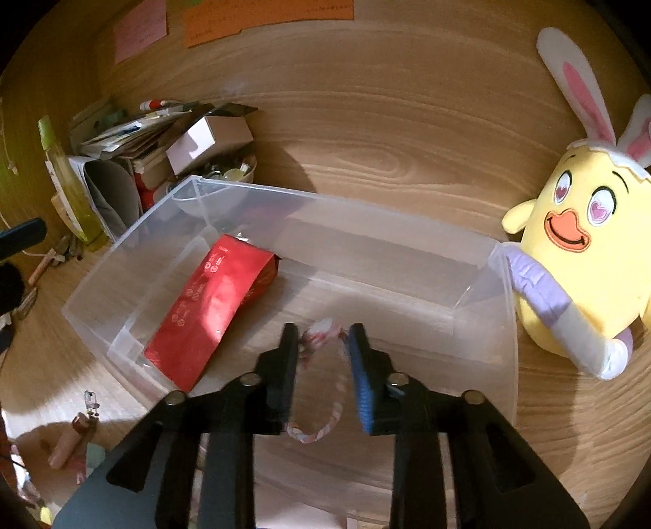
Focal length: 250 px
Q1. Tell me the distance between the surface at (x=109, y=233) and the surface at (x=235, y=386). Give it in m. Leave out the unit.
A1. 0.298

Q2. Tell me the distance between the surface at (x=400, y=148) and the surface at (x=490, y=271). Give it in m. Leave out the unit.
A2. 0.153

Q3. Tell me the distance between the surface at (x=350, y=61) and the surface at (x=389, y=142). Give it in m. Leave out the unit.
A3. 0.093

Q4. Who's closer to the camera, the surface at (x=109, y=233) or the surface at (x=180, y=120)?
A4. surface at (x=180, y=120)

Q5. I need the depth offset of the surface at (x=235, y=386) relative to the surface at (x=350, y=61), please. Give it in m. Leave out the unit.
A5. -0.101

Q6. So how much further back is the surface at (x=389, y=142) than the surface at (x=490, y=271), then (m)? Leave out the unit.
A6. 0.083

